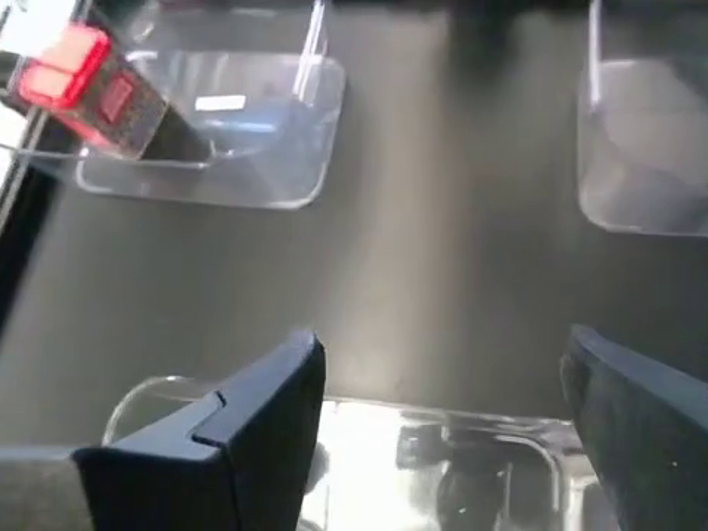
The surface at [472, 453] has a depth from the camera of 12 in.
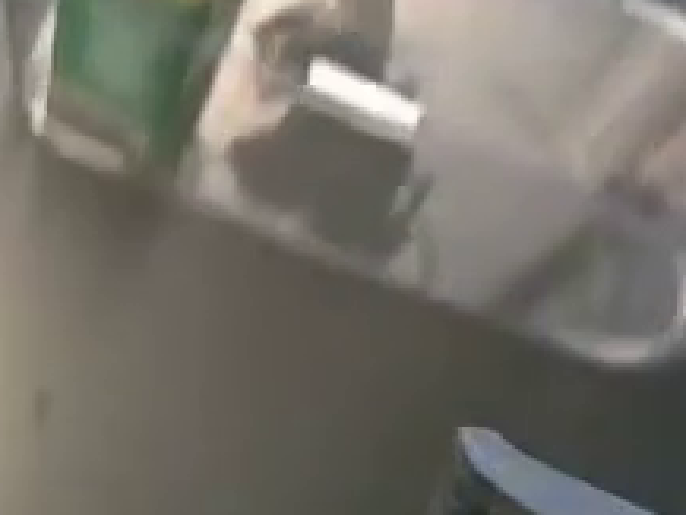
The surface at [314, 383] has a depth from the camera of 12 in.
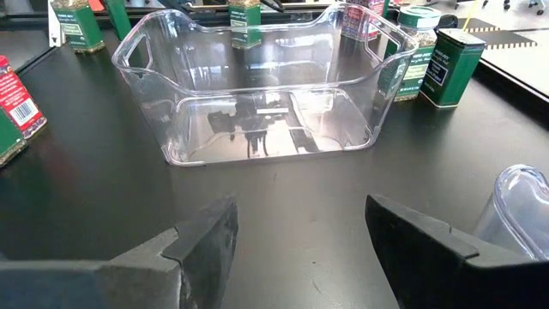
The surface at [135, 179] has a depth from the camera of 11 in.
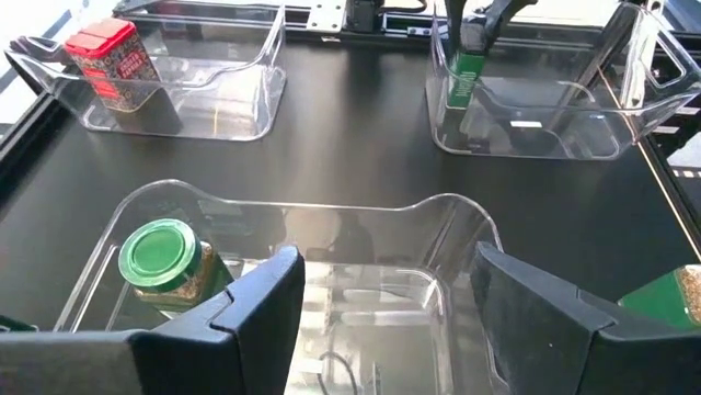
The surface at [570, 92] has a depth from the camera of 19 in.
